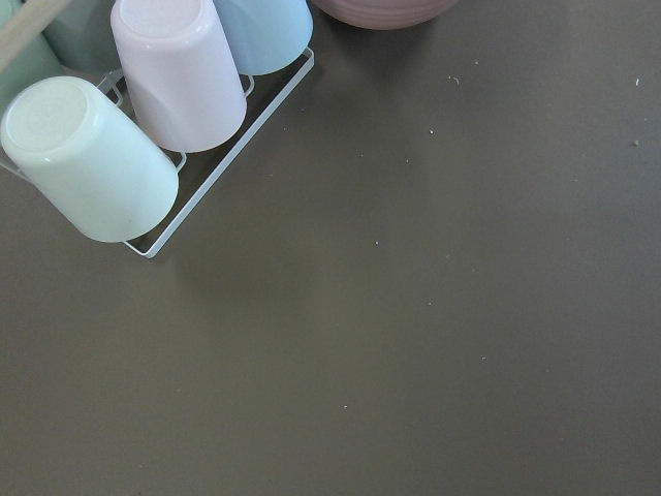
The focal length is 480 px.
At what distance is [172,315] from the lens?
0.39 metres

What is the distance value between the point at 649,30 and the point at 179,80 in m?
0.43

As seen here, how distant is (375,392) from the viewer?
0.38m

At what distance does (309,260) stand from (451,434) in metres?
0.18

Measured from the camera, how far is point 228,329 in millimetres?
387

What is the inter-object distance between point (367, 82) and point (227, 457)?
33.4 centimetres

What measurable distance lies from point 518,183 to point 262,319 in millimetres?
246

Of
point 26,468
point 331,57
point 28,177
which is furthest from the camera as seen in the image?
point 331,57

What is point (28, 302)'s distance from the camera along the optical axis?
0.39 metres

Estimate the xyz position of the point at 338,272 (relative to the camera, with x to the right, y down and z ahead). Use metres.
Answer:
(0.006, 0.018, 0.396)

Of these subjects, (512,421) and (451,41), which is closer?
(512,421)

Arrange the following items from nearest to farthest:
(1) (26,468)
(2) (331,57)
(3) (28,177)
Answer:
1. (3) (28,177)
2. (1) (26,468)
3. (2) (331,57)

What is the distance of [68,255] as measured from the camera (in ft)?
1.30

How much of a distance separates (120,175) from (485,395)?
308 millimetres

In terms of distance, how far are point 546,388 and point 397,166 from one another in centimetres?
21.7

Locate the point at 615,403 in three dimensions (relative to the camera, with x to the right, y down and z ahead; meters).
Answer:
(0.225, 0.121, 0.379)

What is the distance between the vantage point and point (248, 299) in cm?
39.1

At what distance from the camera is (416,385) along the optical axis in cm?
38.0

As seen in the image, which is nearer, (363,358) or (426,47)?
(363,358)

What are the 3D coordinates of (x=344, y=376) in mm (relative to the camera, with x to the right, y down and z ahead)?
(11, 100, 381)

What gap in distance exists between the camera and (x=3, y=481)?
36.3cm

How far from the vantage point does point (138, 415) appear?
0.37 metres
